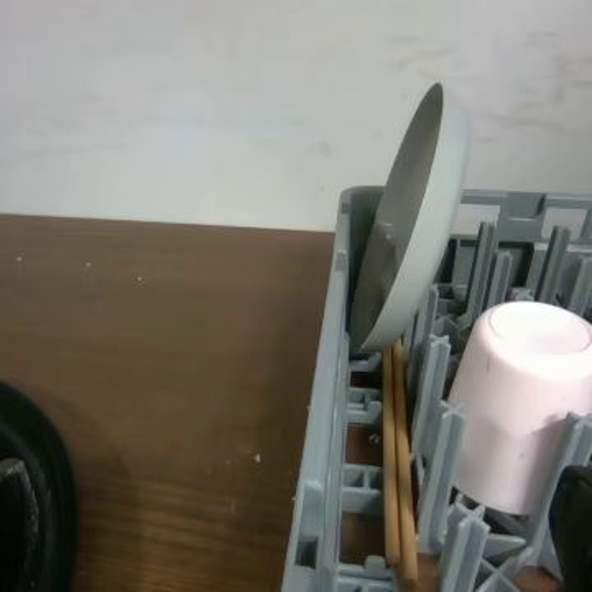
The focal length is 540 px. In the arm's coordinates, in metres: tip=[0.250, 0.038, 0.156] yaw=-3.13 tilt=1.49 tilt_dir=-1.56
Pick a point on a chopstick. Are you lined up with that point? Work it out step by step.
Chopstick: pixel (393, 550)
Going straight down, the gripper lands: below the picture
Gap right in the picture: about 0.047 m
Gap up in the picture: about 0.088 m
Picture right, in the arm's axes = (cos(yaw), sin(yaw)) = (cos(-3.13), sin(-3.13)) = (-1.000, -0.012)
Picture up, in the arm's axes = (-sin(yaw), cos(yaw)) = (0.012, -1.000)
Move = gap right * picture right + gap up * picture up = 0.047 * (-1.000, -0.012) + 0.088 * (0.012, -1.000) = (-0.046, -0.089) m
Target = tip + move = (0.250, 0.038) + (-0.046, -0.089) = (0.204, -0.051) m
Distance to move = sqrt((-0.046)^2 + (-0.089)^2) = 0.100 m
Lined up (within 0.02 m)? 0.100 >= 0.02, so no
